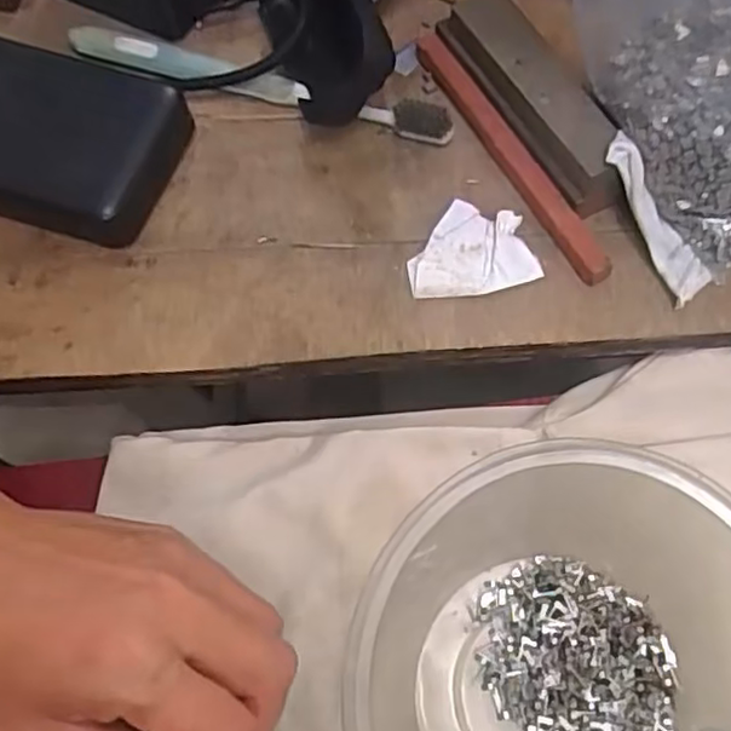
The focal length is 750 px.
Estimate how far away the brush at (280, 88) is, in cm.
34.5
